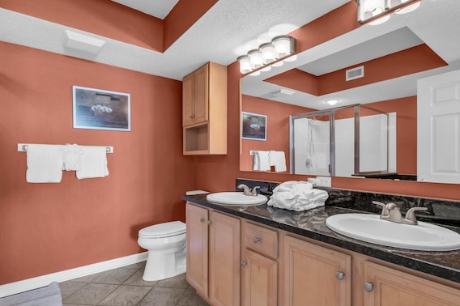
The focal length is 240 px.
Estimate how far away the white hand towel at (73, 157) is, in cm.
230.1
